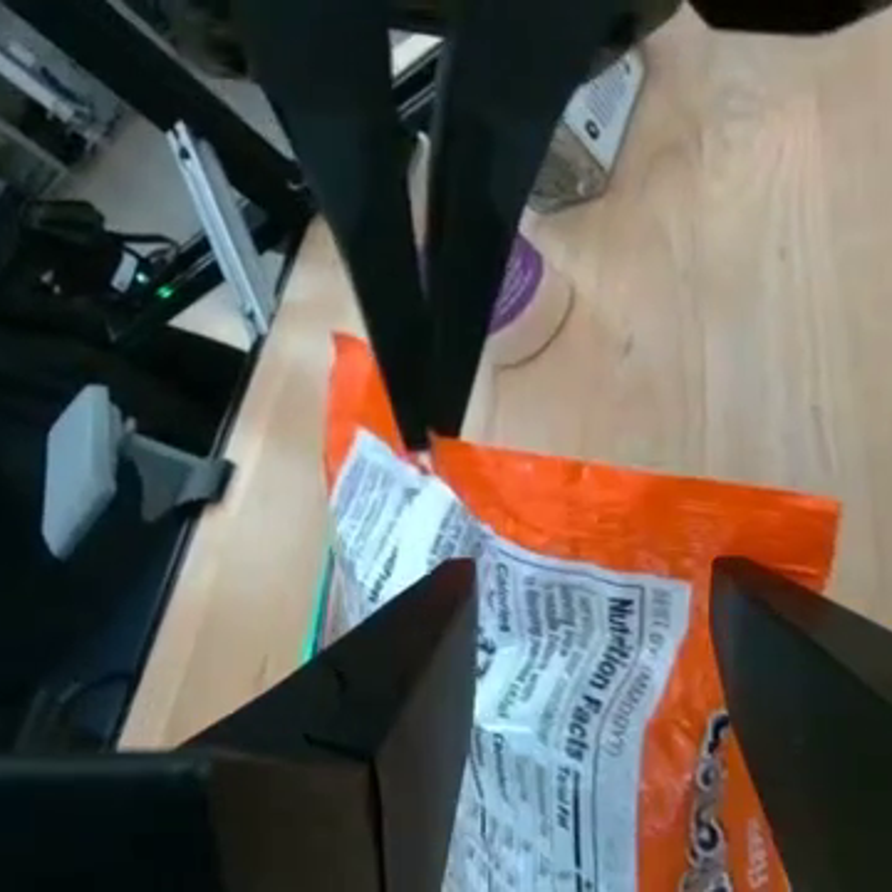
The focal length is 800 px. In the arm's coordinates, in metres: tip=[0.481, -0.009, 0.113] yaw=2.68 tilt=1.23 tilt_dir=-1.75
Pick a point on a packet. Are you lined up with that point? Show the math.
Packet: at (583, 618)
Going straight down, the gripper lands at: (629, 617)
Gap right in the image ≈ -0.008 m
Gap up in the image ≈ 0.003 m
Image right, in the arm's axes = (cos(yaw), sin(yaw)) = (cos(2.68), sin(2.68)) = (-0.895, 0.445)
Image up, in the arm's axes = (-sin(yaw), cos(yaw)) = (-0.445, -0.895)
Move = gap right × image right + gap up × image up = -0.008 × (-0.895, 0.445) + 0.003 × (-0.445, -0.895) = (0.006, -0.006) m
Target = tip + move = (0.481, -0.009) + (0.006, -0.006) = (0.487, -0.015) m
Distance to move = √(0.006² + (-0.006)²) = 0.008 m
Lined up (within 0.02 m)? 0.008 < 0.02, so yes
